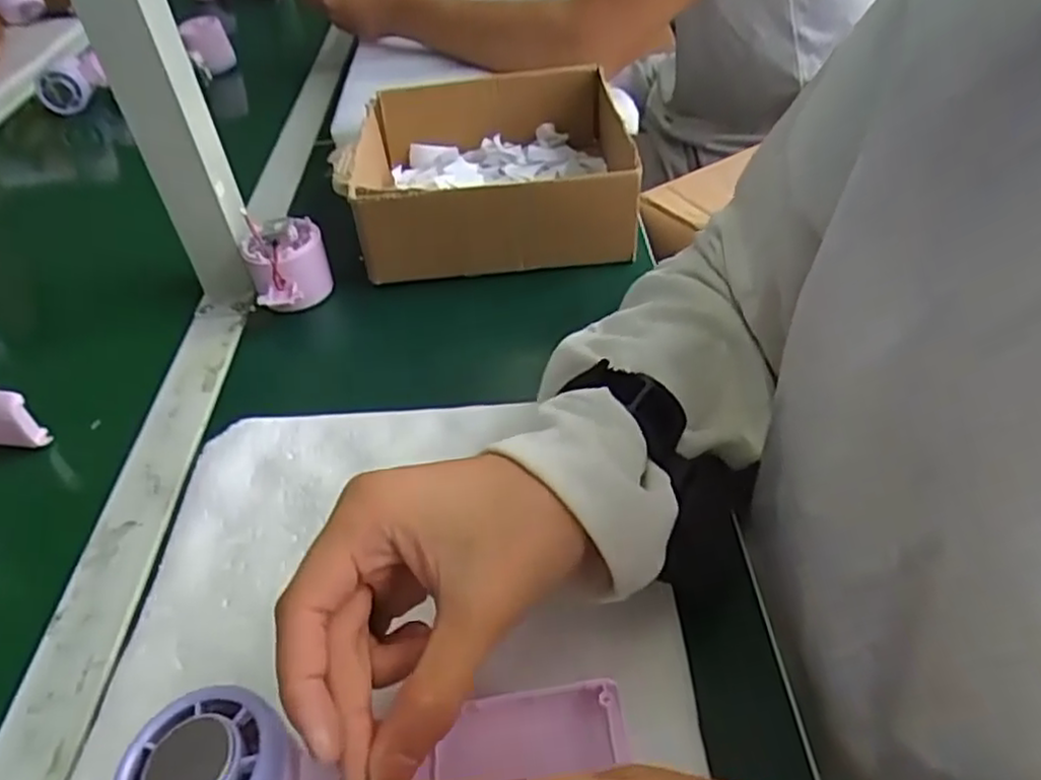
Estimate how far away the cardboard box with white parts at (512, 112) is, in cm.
59.6
